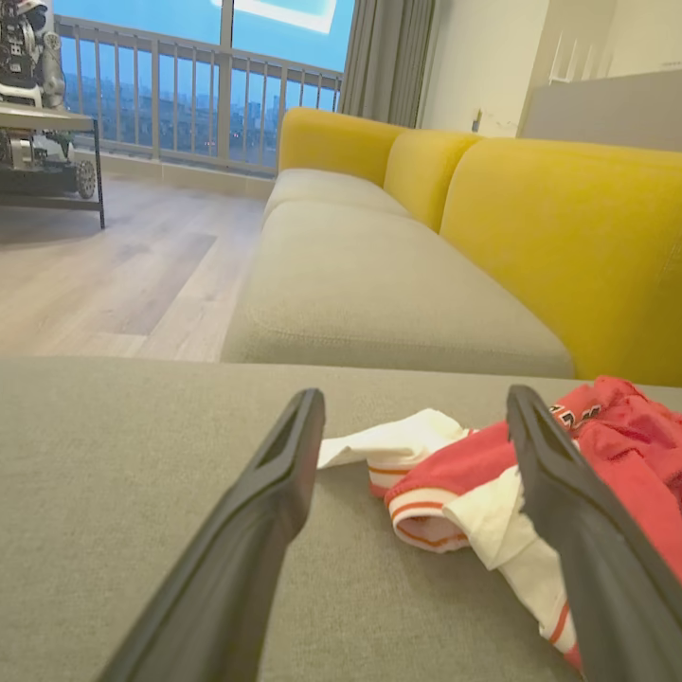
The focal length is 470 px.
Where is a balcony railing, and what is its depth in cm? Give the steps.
Pixel: (178, 115)
Edge pixels: (177, 160), (200, 42)
Apparent span = sqrt((200 - 177)^2 + (160 - 42)^2) = 120 px
Physical span ≈ 83.9 cm
Depth = focal length * physical span / apparent span = 470 * 83.9 / 120 = 328.6 cm
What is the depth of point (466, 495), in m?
0.250
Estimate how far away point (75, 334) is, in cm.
118.3
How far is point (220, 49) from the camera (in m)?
3.259
